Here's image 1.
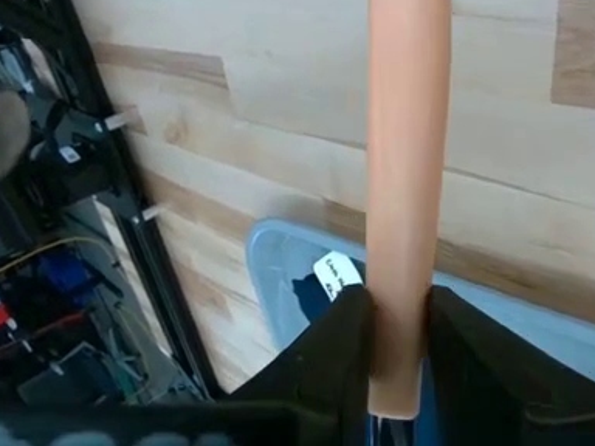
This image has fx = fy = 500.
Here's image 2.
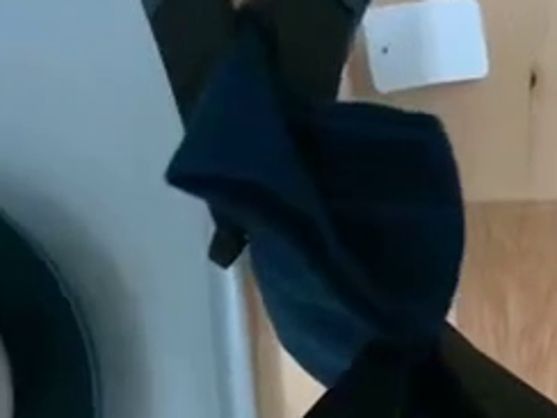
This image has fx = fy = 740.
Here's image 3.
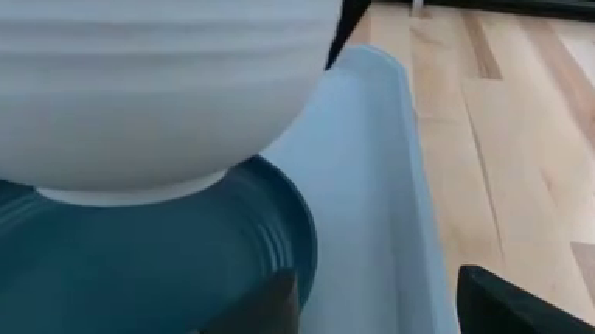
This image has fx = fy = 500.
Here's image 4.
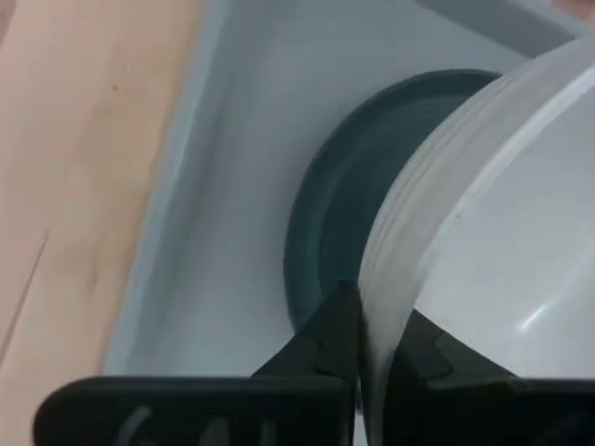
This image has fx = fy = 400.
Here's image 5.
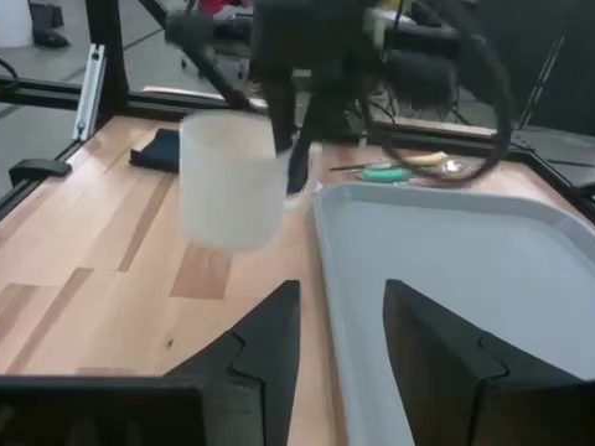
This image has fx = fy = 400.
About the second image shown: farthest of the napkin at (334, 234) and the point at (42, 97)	the point at (42, 97)
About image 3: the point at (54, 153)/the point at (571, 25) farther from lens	the point at (571, 25)
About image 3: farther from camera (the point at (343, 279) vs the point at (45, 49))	the point at (343, 279)
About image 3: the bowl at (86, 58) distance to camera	109 millimetres
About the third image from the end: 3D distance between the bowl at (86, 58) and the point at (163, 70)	15 millimetres
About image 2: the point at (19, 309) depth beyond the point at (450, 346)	245 millimetres
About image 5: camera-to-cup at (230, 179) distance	282 millimetres
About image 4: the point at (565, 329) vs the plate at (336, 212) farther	the plate at (336, 212)
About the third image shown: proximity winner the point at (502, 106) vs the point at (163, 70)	the point at (163, 70)
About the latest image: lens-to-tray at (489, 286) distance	407 millimetres
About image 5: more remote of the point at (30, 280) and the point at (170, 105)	the point at (170, 105)
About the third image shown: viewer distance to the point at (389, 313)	242 millimetres
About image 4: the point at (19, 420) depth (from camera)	202 millimetres
